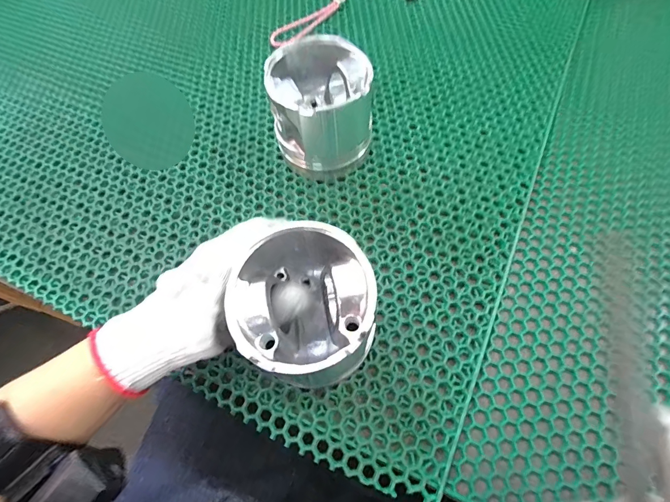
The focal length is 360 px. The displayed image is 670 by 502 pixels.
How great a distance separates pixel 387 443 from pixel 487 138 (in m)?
0.305

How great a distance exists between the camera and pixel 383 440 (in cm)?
25.6

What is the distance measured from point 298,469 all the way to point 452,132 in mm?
434

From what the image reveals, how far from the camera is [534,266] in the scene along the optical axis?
1.014ft

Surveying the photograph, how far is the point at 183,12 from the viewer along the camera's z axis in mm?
724

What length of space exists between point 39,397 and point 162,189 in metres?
0.217

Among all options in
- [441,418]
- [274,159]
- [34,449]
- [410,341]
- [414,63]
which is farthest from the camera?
[414,63]

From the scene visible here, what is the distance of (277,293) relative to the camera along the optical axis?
9.51 inches

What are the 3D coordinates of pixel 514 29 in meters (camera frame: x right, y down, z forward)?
(0.230, -0.283, 0.459)

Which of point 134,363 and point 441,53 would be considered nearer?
point 134,363

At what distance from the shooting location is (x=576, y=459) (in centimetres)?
24.6

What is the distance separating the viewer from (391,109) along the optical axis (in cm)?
39.7

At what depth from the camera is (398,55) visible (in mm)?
437

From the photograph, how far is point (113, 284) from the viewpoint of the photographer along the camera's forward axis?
12.76 inches

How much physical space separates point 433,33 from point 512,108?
0.151 m

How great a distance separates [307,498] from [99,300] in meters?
0.320

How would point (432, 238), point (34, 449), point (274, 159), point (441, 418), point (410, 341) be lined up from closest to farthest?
point (34, 449) → point (441, 418) → point (410, 341) → point (432, 238) → point (274, 159)

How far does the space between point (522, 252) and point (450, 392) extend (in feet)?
0.456

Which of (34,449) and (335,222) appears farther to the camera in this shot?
(335,222)

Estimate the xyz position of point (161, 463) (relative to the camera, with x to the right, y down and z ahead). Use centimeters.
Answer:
(-20.5, 25.2, 42.5)

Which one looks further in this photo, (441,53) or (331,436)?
(441,53)

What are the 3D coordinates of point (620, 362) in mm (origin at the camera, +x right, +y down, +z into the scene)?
(216, 85, 271)

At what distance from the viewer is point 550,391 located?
10.44 inches
